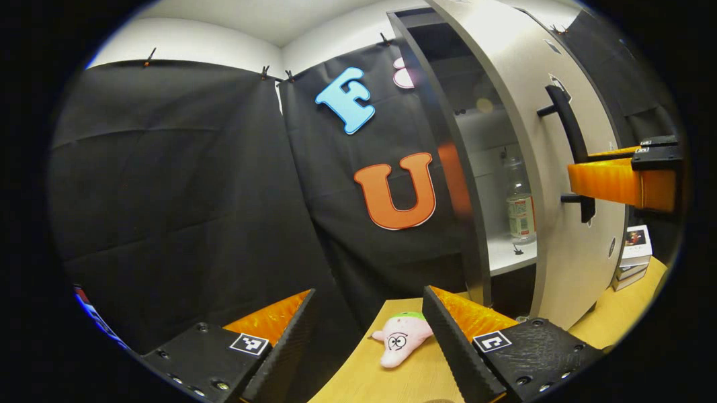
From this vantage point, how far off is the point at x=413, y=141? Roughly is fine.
81 cm
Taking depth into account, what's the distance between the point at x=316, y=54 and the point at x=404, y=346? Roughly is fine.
216 cm
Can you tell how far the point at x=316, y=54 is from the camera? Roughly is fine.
138 cm
